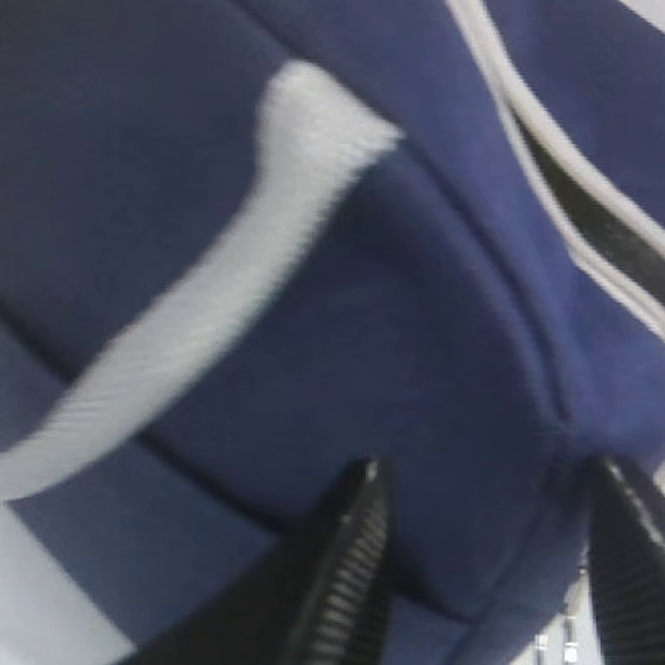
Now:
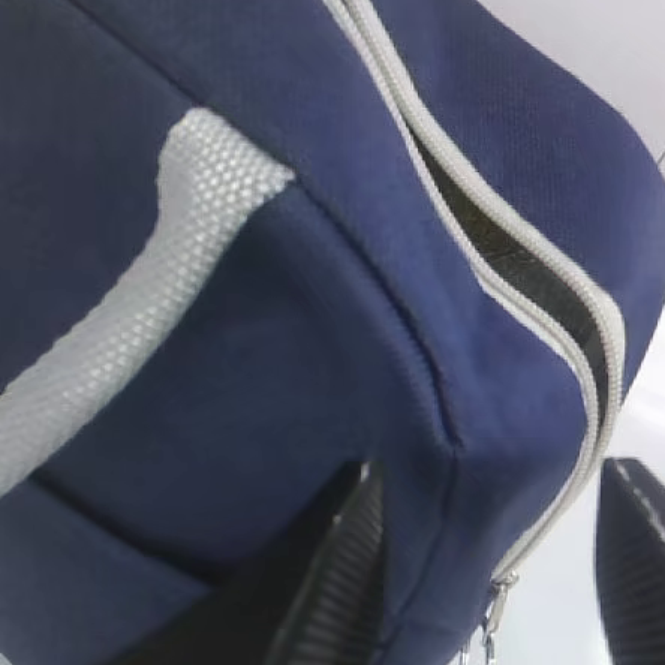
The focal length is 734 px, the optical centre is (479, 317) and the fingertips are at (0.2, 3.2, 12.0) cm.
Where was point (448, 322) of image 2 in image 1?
[549, 295]
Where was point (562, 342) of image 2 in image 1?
[659, 320]
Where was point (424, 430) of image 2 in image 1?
[530, 404]
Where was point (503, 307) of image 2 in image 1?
[599, 284]
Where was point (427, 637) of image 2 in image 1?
[516, 615]
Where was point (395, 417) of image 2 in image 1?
[499, 388]
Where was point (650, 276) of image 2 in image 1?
out of view
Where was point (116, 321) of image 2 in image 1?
[216, 280]
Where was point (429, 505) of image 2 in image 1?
[531, 481]
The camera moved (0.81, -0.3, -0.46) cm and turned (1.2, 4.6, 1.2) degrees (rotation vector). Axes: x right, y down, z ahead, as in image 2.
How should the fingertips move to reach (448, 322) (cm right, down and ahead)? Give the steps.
Match in image 1: (549, 295)
Lens distortion: small
Without the rotation = (549, 295) rotated by (-1.2, -4.6, -1.2) degrees = (490, 310)
Parallax in x = 490 - 448 = 42 px
Pixels from centre = 490 - 479 = 11 px
Depth = (focal length * move right - pixels from centre * move ahead) / parallax = (734 * 0.81 - 11 * (-0.46)) / 42 = (594.54 - (-5.06)) / 42 = 599.6 / 42 = 14.3 cm
Right of the camera = (x - centre x) * depth / focal length = (448 - 479) * 14.3 / 734 = -0.6 cm
Down from the camera = (y - centre y) * depth / focal length = (322 - 317) * 14.3 / 734 = 0.1 cm
Offset = (right, down, depth) - fingertips = (-0.6, 0.1, 14.3) - (0.2, 3.2, 12.0) = (-0.8, -3.1, 2.3) cm
Between the fingers? no
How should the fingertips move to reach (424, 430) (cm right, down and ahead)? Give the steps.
Match in image 1: (530, 404)
Lens distortion: small
Without the rotation = (530, 404) rotated by (-1.2, -4.6, -1.2) degrees = (473, 419)
Parallax in x = 473 - 424 = 49 px
Pixels from centre = 473 - 479 = -6 px
Depth = (focal length * move right - pixels from centre * move ahead) / parallax = (734 * 0.81 - (-6) * (-0.46)) / 49 = (594.54 - 2.76) / 49 = 591.78 / 49 = 12.1 cm
Right of the camera = (x - centre x) * depth / focal length = (424 - 479) * 12.1 / 734 = -0.9 cm
Down from the camera = (y - centre y) * depth / focal length = (430 - 317) * 12.1 / 734 = 1.9 cm
Offset = (right, down, depth) - fingertips = (-0.9, 1.9, 12.1) - (0.2, 3.2, 12.0) = (-1.1, -1.3, 0.1) cm
Between the fingers? maybe
